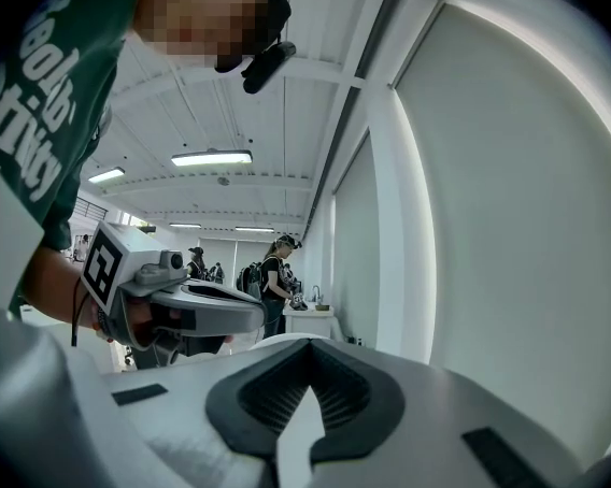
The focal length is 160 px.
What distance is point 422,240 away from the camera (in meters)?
0.61

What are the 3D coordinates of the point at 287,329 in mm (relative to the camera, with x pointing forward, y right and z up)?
(1345, -165, -762)

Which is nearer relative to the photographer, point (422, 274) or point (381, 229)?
point (422, 274)

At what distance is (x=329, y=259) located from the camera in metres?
2.04

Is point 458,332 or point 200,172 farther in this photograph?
point 200,172

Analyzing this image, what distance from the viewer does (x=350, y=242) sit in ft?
5.09

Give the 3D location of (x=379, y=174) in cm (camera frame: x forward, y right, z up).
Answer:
(83.5, 40.7, 39.5)

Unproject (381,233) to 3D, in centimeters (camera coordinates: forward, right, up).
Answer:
(79.0, 38.8, 5.6)

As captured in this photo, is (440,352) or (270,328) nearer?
(440,352)

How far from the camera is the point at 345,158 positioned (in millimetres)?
1615

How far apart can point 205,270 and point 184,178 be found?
1502 mm

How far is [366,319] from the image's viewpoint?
1.09 m

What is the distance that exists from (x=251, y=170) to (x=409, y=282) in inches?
95.25

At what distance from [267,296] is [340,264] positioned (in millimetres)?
850

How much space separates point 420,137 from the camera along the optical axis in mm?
665

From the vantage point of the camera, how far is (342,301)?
62.32 inches

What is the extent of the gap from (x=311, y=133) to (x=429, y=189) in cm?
148.0

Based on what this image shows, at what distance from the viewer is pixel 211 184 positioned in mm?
2255

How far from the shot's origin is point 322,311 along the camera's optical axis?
139.3 cm

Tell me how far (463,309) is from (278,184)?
8.065ft

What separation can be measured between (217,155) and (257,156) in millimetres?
570

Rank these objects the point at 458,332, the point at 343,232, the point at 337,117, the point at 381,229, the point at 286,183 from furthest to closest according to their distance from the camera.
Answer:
1. the point at 286,183
2. the point at 343,232
3. the point at 337,117
4. the point at 381,229
5. the point at 458,332

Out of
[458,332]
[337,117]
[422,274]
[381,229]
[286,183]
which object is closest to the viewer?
[458,332]
